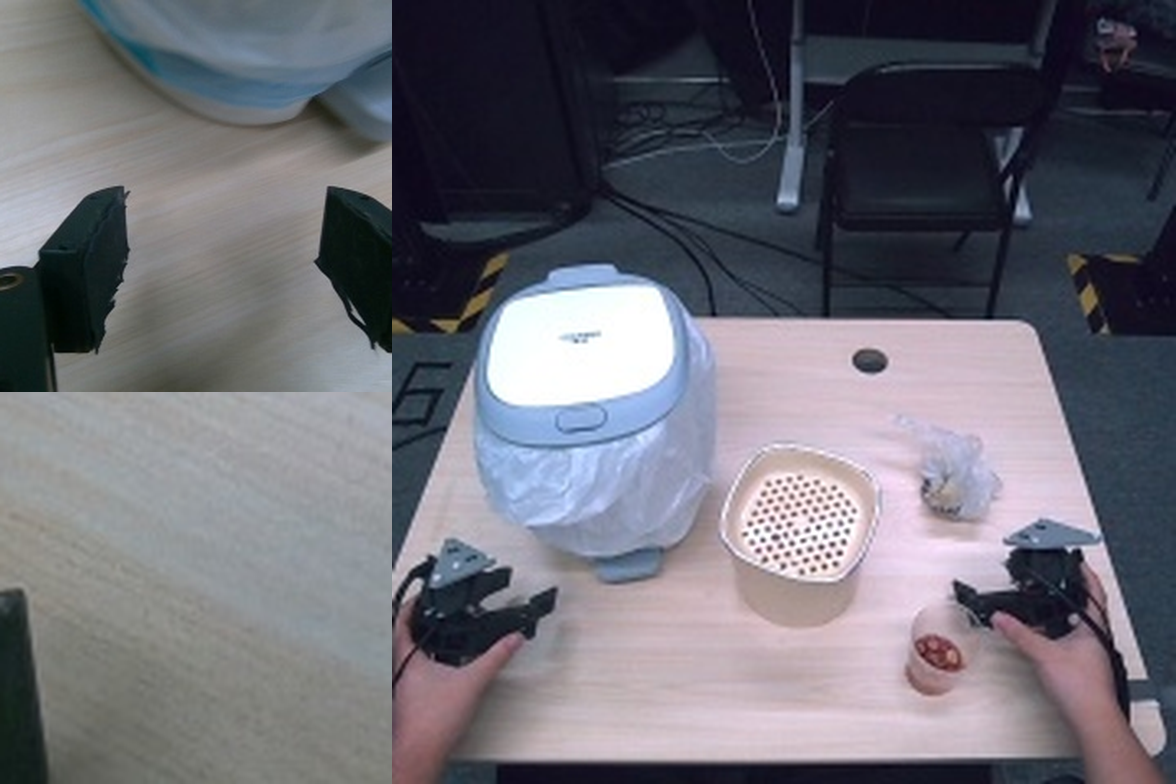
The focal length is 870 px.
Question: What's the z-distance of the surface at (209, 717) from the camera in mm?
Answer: Approximately 103 millimeters.

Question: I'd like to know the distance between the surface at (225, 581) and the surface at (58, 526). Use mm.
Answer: About 24 millimeters.

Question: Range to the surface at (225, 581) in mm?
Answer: 110 millimeters, roughly.

